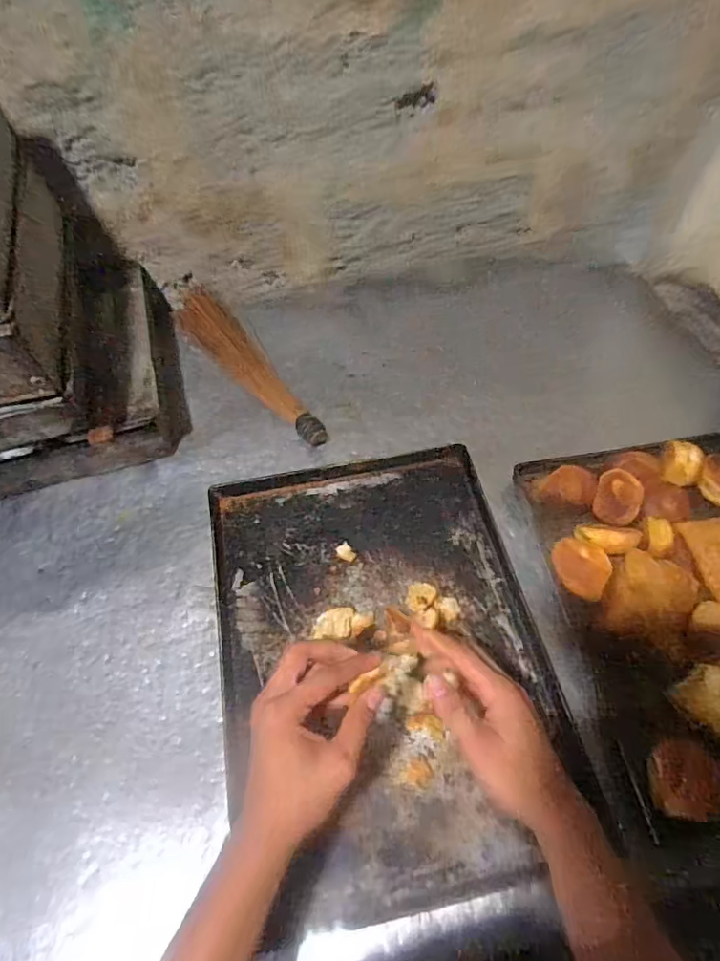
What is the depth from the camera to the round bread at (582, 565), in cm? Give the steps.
Opposite edges: (551, 552), (610, 579)
True size across the view ≈ 7.4 cm
Size in the image = sqrt((610 - 551)^2 + (579 - 552)^2) = 65 px
Focal length ≈ 540 px
Depth = focal length * true size / size in the image = 540 * 7.4 / 65 = 61.5 cm
